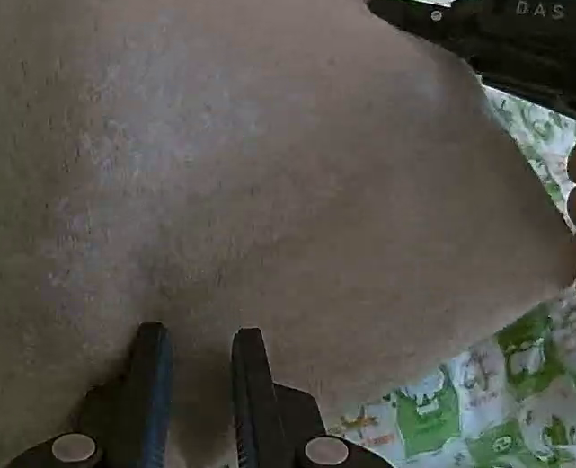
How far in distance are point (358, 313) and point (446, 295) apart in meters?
0.040

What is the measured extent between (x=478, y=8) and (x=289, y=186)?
134 mm

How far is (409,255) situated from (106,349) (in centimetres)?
9.7

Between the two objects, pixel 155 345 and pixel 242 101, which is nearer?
pixel 155 345

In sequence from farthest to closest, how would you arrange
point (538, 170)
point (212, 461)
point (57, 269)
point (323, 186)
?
1. point (538, 170)
2. point (323, 186)
3. point (212, 461)
4. point (57, 269)

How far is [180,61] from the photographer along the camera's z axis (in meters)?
0.122

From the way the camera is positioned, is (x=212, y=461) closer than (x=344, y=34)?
Yes

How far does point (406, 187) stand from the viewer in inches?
6.68

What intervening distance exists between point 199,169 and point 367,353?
6.7 cm

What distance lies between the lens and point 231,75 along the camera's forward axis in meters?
0.132

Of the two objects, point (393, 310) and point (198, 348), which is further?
point (393, 310)

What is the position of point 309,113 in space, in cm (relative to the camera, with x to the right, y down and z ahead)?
(0.6, -3.2, 14.8)

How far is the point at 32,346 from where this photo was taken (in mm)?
92

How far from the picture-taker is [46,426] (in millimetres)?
90

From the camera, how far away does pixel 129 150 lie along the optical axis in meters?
0.108

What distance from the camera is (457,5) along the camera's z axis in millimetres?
220

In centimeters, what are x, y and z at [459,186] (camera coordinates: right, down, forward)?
(6.1, -1.6, 18.8)

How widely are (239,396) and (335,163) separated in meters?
0.077

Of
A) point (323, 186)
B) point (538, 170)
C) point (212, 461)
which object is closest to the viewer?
point (212, 461)

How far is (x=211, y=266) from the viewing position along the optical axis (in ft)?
0.394

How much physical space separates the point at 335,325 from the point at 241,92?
6.3 cm

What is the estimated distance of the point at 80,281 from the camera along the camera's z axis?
0.098m

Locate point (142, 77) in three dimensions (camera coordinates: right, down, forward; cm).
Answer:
(-3.1, -3.4, 11.3)
